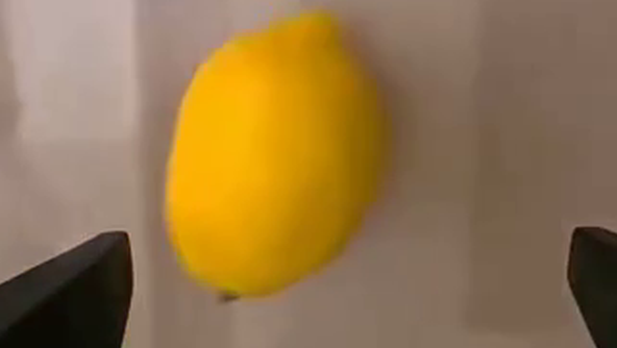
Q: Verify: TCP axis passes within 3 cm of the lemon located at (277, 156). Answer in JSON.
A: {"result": true}
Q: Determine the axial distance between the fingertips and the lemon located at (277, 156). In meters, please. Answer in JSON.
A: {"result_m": 0.027}
